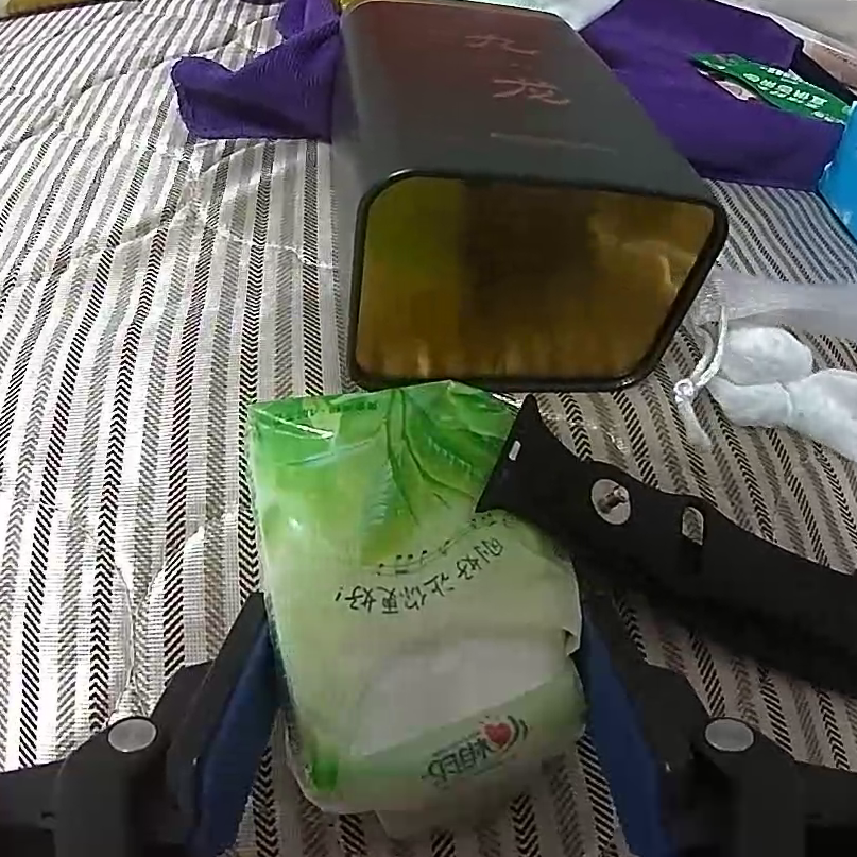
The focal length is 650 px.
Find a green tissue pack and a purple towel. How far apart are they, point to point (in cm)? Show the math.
Green tissue pack: pixel (425, 618), depth ≈ 10.3 cm
Purple towel: pixel (649, 38), depth ≈ 35.2 cm
Offset in the image plane ≈ 32.9 cm
Depth offset = 35.2 - 10.3 = 24.9 cm
Distance = sqrt(offset in the image plane^2 + depth offset^2) = sqrt(32.9^2 + 24.9^2) = 41.3 cm
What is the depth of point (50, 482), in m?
0.133
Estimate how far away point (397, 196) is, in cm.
11.3
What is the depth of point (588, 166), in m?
0.118
